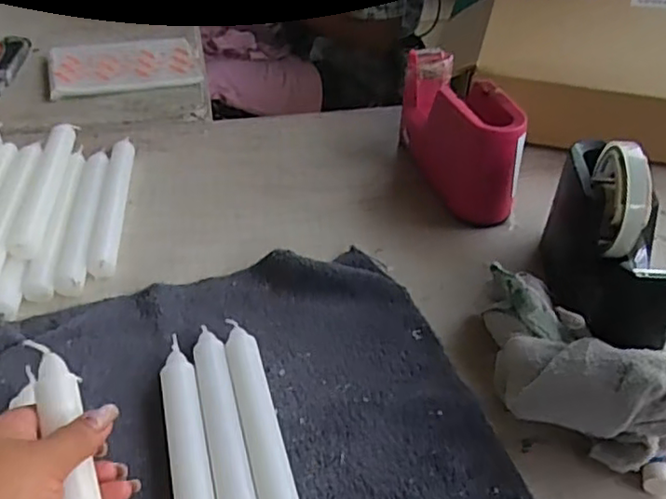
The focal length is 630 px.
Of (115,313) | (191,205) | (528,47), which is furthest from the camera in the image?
(528,47)

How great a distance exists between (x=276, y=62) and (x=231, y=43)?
0.096 meters

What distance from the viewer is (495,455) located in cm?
39.5

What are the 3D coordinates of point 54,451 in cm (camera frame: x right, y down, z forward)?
(-13.0, 9.5, 30.3)

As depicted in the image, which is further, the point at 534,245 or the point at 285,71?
the point at 285,71

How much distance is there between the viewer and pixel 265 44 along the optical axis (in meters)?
1.258

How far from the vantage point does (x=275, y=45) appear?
125.9cm

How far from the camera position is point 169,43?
2.896 ft

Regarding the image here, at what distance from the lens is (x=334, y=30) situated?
120.0cm

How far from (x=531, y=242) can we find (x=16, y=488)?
446 millimetres

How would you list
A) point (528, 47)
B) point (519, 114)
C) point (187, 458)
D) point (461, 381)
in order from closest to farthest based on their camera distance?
point (187, 458), point (461, 381), point (519, 114), point (528, 47)

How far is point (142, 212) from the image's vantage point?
600mm

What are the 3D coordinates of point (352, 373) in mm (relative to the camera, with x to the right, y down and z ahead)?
(14, 88, 449)

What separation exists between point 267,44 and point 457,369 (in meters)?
0.967

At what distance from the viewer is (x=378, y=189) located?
0.646 m

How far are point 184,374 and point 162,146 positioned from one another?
34.0 cm

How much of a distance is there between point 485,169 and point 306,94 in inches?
27.28

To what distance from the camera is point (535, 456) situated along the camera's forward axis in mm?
398

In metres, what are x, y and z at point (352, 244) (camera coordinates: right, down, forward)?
(0.018, -0.005, 0.571)

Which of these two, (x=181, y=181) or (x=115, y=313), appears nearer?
(x=115, y=313)

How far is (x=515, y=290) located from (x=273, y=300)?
0.189 meters

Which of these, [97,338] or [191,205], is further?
[191,205]

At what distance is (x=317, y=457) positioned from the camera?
39.5cm
